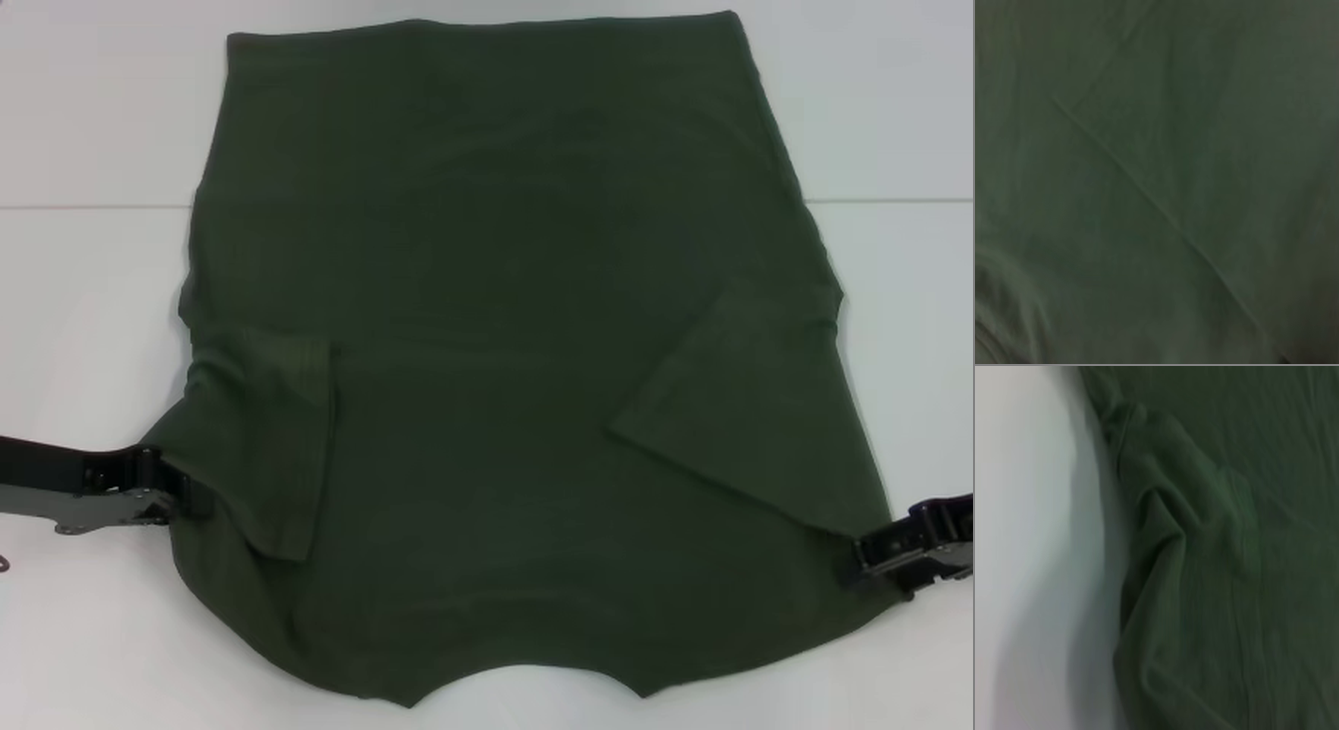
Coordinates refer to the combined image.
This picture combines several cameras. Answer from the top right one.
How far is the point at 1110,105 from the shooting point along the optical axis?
25.6cm

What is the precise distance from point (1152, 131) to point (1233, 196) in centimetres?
5.7

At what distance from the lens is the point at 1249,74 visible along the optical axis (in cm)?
22.0

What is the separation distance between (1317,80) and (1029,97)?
0.559 ft

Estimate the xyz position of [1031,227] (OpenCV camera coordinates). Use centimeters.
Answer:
(-7.5, 2.7, 27.1)

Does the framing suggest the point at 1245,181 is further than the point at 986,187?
No

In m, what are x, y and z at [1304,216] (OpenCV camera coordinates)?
(0.063, 0.015, 0.200)

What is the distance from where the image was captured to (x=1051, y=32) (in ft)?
0.936

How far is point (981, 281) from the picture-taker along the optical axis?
283 millimetres

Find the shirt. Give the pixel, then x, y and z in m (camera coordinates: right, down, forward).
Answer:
[1119,151], at (-0.020, -0.016, 0.249)

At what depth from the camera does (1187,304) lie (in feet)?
0.720

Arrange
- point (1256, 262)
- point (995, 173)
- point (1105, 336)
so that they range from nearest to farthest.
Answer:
point (1256, 262) < point (1105, 336) < point (995, 173)

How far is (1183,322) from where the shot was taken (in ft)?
0.719

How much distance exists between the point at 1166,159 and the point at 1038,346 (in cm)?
12.8

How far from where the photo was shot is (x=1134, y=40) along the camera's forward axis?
10.02 inches

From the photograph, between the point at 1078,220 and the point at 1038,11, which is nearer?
the point at 1078,220

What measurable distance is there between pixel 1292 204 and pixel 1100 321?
0.377ft

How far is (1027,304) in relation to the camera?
10.40 inches
